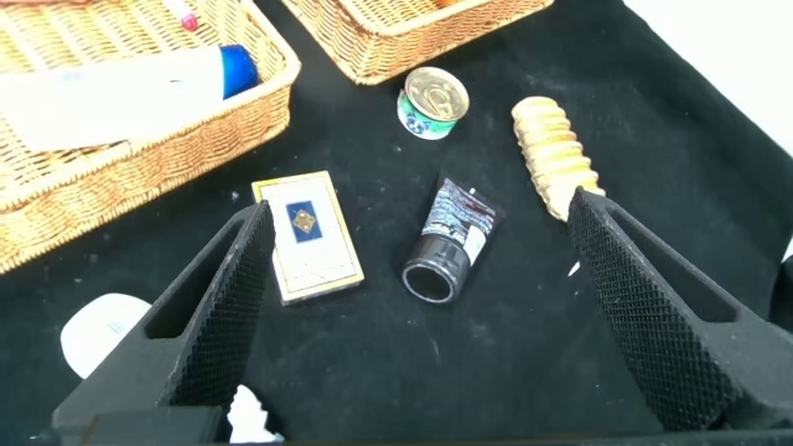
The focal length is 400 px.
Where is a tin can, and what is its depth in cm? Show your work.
Position in the image: (434, 103)
Edge pixels: (408, 129), (452, 76)
Apparent size = sqrt((452 - 408)^2 + (129 - 76)^2) = 69 px
Actual size: about 6.8 cm
Depth = focal length * actual size / apparent size = 400 * 6.8 / 69 = 39.4 cm
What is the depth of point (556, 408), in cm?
31.4
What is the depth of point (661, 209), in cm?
46.0
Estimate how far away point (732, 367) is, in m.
0.07
